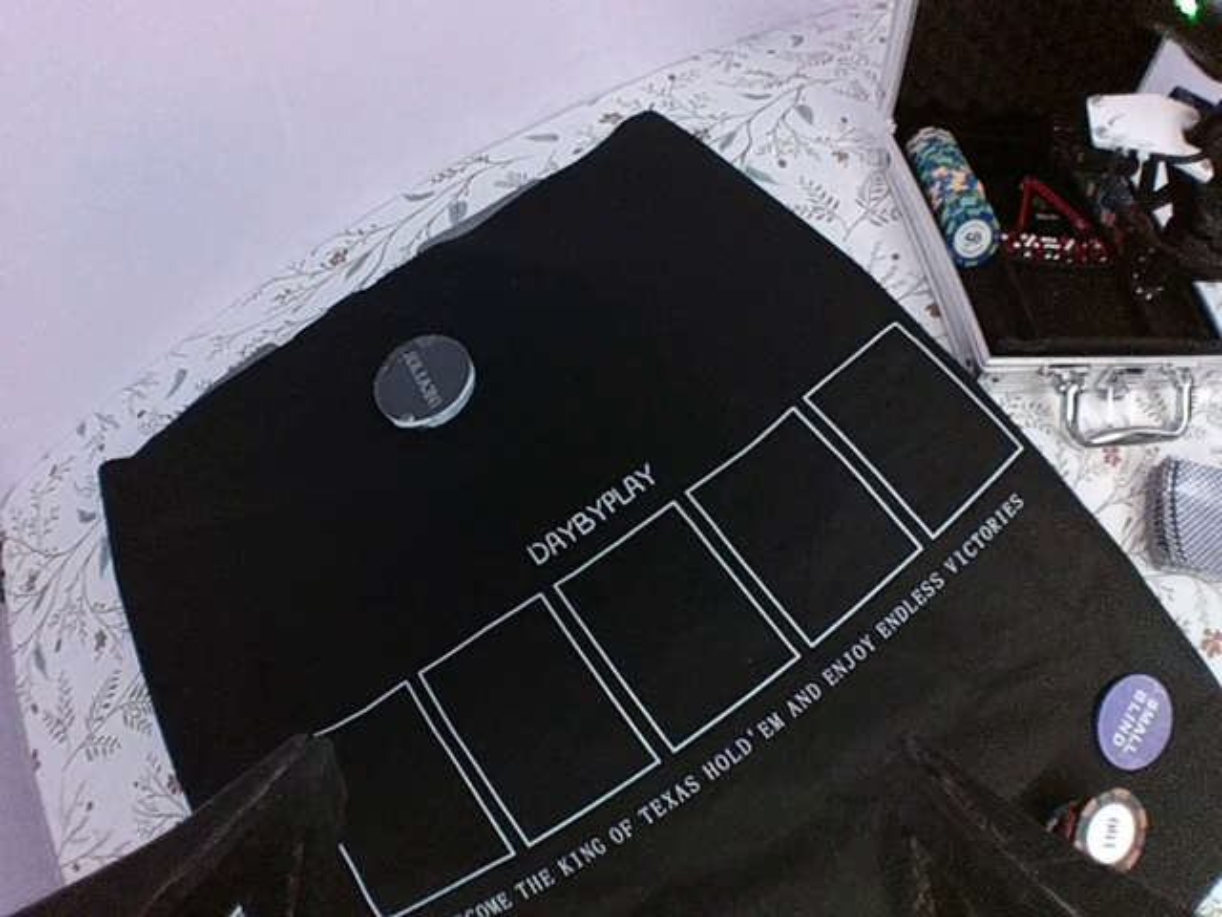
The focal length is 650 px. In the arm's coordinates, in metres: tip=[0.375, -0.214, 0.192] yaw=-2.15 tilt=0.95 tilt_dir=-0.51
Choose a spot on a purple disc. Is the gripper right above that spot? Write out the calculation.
Purple disc: pixel (1135, 711)
Going straight down, the gripper lands at: (652, 778)
Error right in the image ≈ 0.236 m
Error up in the image ≈ -0.002 m
Image right, in the arm's axes = (cos(yaw), sin(yaw)) = (cos(-2.15), sin(-2.15)) = (-0.547, -0.837)
Image up, in the arm's axes = (-sin(yaw), cos(yaw)) = (0.837, -0.547)
Move = error right × image right + error up × image up = 0.236 × (-0.547, -0.837) + (-0.002) × (0.837, -0.547) = (-0.131, -0.196) m
New position = tip + move = (0.375, -0.214) + (-0.131, -0.196) = (0.244, -0.410) m
Distance to move = √((-0.131)² + (-0.196)²) = 0.236 m
Lined up (within 0.02 m)? 0.236 ≥ 0.02, so no
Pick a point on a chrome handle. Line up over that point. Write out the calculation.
Chrome handle: pixel (1072, 386)
Going straight down, the gripper lands at: (652, 778)
Error right in the image ≈ 0.239 m
Error up in the image ≈ 0.170 m
Image right, in the arm's axes = (cos(yaw), sin(yaw)) = (cos(-2.15), sin(-2.15)) = (-0.547, -0.837)
Image up, in the arm's axes = (-sin(yaw), cos(yaw)) = (0.837, -0.547)
Move = error right × image right + error up × image up = 0.239 × (-0.547, -0.837) + 0.170 × (0.837, -0.547) = (0.012, -0.293) m
New position = tip + move = (0.375, -0.214) + (0.012, -0.293) = (0.387, -0.507) m
Distance to move = √(0.012² + (-0.293)²) = 0.293 m
Lined up before the move (within 0.02 m)? 0.293 ≥ 0.02, so no
